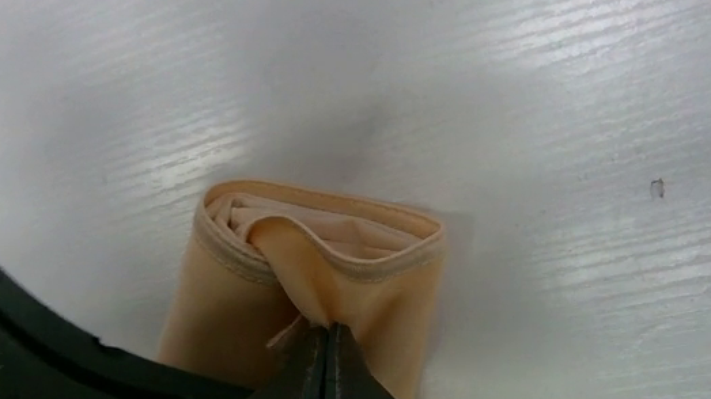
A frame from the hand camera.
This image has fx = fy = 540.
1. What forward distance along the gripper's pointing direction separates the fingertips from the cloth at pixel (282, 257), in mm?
10 mm
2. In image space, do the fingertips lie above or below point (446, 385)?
Above
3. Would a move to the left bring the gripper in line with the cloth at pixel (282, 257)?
Yep
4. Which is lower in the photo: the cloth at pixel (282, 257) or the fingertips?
The fingertips
